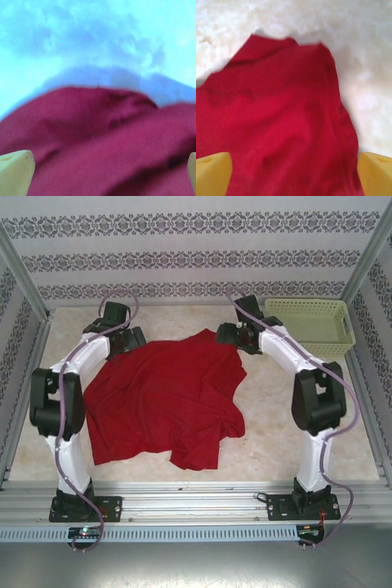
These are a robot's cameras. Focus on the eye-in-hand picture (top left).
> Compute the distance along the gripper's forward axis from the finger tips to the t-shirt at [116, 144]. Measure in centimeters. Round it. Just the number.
7
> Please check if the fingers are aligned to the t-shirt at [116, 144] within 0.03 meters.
no
